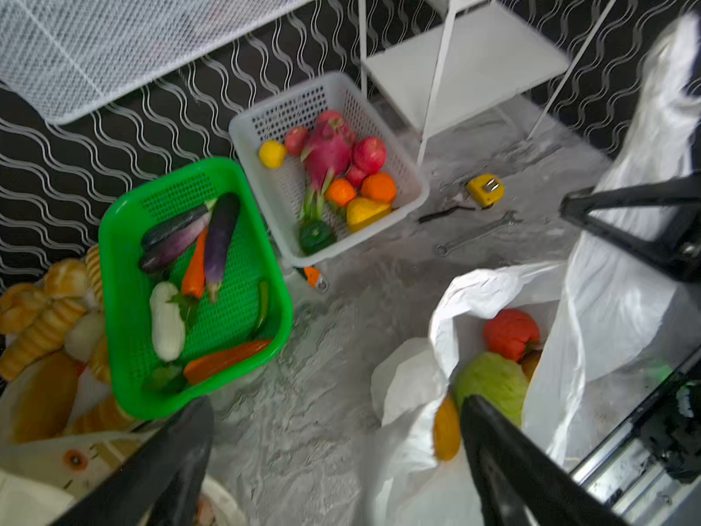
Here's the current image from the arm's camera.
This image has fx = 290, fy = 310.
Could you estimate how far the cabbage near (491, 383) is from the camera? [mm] 406 mm
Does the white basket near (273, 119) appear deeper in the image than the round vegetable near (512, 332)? yes
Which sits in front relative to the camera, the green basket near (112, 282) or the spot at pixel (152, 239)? the green basket near (112, 282)
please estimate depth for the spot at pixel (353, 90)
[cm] 56.9 cm
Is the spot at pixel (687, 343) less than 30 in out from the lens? yes
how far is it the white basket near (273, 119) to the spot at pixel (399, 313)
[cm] 44.4 cm
